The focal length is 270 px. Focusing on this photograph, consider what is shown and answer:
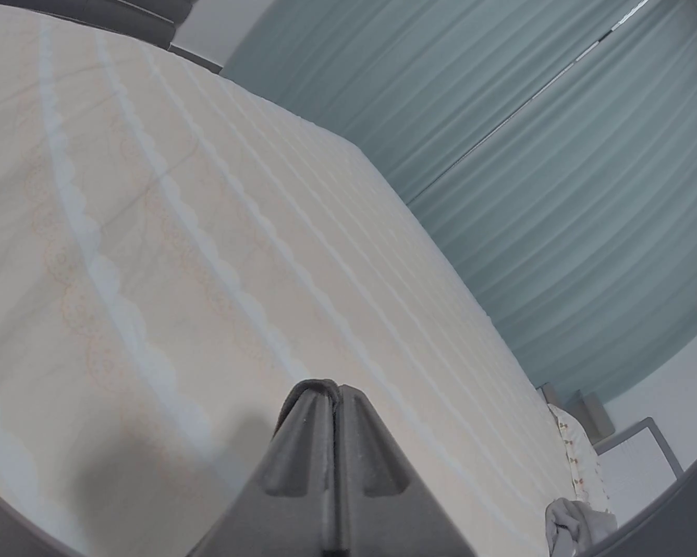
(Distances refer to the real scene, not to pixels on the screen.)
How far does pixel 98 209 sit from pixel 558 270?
1586 millimetres

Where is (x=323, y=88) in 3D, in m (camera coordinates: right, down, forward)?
(-0.133, -1.091, 1.325)

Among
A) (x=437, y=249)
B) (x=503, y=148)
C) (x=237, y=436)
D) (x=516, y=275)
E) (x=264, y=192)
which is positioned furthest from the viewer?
(x=516, y=275)

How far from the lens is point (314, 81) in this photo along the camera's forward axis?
52.45 inches

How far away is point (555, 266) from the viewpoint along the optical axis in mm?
1159

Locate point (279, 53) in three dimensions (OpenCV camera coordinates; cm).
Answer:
(-43.4, -144.0, 135.6)

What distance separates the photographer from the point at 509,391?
0.61 m

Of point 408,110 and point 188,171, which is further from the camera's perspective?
point 408,110

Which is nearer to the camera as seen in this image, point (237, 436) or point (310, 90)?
point (237, 436)

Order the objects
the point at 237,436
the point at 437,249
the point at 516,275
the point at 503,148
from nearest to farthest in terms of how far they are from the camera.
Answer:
the point at 237,436, the point at 437,249, the point at 503,148, the point at 516,275

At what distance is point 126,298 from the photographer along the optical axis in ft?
0.37

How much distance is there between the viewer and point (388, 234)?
1.863ft

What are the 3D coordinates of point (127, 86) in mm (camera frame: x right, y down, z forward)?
(-229, -195, 184)

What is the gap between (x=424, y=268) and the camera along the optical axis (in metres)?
0.64

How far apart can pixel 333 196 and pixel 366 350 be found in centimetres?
28.5

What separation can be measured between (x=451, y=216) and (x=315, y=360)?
50.02 inches

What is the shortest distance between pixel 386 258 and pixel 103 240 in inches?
15.69

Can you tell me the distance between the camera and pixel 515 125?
1048 millimetres

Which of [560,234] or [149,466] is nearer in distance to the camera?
[149,466]

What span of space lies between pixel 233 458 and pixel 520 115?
1526 mm

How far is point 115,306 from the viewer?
10.7 cm

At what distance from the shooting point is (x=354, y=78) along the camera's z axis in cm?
125.0

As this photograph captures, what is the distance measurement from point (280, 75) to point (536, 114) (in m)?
1.49
